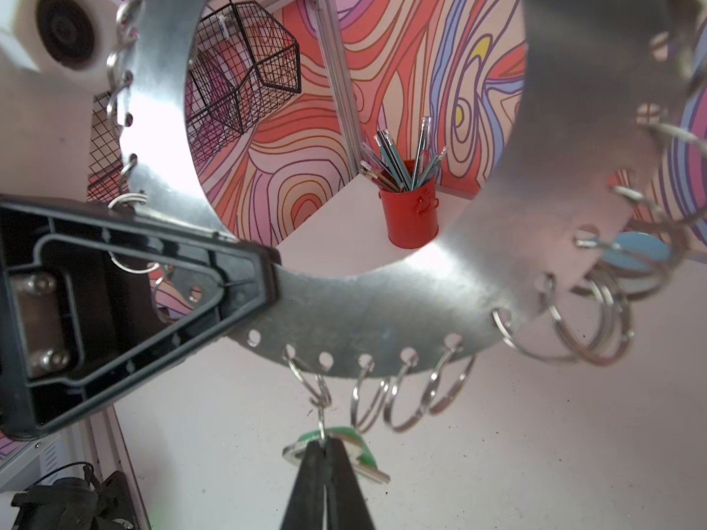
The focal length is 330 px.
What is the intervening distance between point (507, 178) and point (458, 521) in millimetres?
373

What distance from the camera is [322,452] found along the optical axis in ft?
0.273

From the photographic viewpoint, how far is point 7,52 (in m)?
0.091

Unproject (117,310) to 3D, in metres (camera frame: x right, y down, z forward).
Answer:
(-0.082, 0.015, 0.104)

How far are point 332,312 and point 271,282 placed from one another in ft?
0.061

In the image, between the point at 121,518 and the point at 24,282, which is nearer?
the point at 24,282

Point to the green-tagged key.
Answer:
(349,438)

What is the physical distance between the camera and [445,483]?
14.05 inches

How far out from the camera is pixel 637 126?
0.070 meters

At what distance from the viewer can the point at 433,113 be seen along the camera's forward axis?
2.136 ft

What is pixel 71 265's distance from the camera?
0.295ft

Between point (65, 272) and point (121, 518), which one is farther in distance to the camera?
point (121, 518)

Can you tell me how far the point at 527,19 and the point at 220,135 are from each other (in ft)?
2.018

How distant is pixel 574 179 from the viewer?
73 millimetres

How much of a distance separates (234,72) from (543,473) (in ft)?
2.278

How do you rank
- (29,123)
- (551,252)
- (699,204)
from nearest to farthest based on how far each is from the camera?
(551,252), (29,123), (699,204)

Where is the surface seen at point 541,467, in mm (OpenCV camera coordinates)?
(191, 196, 351)

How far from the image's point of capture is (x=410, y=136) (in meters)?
0.721
